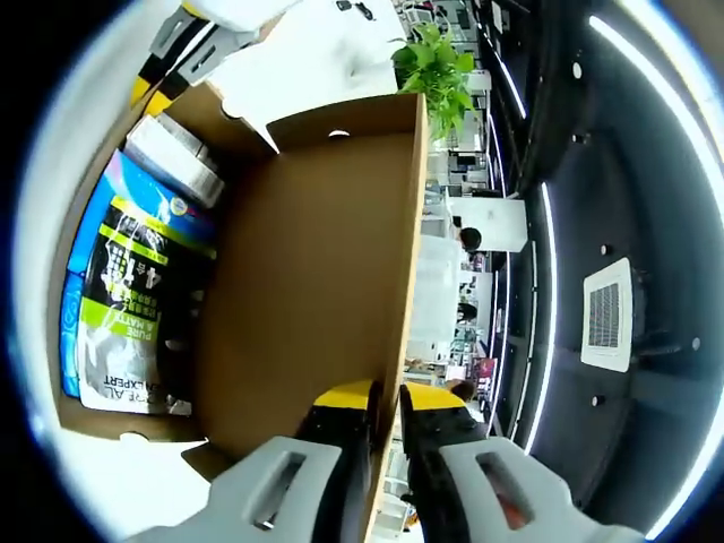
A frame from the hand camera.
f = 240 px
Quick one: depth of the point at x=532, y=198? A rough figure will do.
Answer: 4.0 meters
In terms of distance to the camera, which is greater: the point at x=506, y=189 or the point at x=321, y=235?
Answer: the point at x=506, y=189
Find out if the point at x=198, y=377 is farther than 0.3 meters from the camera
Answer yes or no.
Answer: no
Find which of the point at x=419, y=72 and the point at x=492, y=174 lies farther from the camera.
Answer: the point at x=492, y=174
